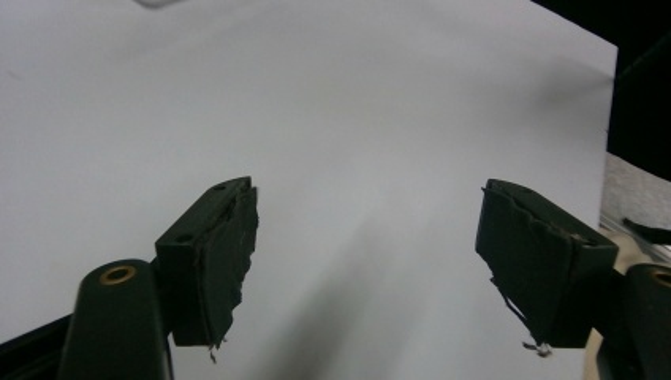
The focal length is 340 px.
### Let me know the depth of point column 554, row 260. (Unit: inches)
I'd say 2.8 in.

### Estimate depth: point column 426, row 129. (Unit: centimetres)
I'd say 24.2 cm.

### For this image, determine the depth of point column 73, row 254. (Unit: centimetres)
Somewhere near 14.0 cm.

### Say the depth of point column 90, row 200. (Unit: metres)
The depth is 0.155 m.

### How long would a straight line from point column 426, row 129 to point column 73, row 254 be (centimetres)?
Straight line: 21.1 cm.

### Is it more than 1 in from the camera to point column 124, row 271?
yes

